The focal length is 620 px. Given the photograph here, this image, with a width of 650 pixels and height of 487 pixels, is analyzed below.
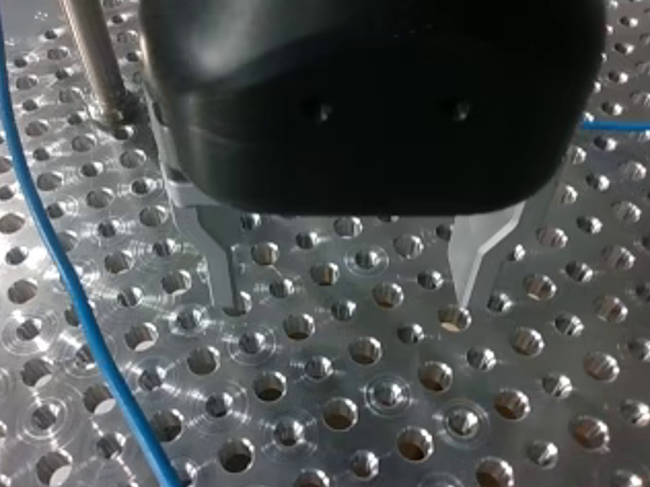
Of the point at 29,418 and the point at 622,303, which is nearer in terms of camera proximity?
the point at 29,418

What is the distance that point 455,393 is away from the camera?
16.7cm

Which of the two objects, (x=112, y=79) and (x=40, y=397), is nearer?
(x=40, y=397)

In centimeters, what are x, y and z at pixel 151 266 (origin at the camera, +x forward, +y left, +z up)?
(19.1, 5.4, -0.7)

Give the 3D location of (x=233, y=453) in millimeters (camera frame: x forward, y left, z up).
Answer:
(160, 24, -55)

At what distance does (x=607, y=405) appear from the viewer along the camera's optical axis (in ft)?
0.546

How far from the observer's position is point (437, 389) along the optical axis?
0.570 ft

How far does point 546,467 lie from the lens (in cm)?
15.6

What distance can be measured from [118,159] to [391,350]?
118 millimetres

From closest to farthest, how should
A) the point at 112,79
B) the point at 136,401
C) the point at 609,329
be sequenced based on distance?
1. the point at 136,401
2. the point at 609,329
3. the point at 112,79

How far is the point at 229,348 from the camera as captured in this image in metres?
0.174

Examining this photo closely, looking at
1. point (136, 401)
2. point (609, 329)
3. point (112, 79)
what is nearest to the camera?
point (136, 401)

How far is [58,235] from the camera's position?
0.652ft

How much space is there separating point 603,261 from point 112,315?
0.149m

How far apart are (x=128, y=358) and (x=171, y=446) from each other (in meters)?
0.029

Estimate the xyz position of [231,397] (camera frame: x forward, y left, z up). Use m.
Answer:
(0.166, 0.025, -0.041)

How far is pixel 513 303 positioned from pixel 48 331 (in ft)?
0.443

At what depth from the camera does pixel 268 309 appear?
183 millimetres

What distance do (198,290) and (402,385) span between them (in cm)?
6.6

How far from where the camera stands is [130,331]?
0.583 feet

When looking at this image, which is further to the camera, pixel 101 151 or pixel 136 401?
pixel 101 151

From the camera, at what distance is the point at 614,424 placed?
163 millimetres
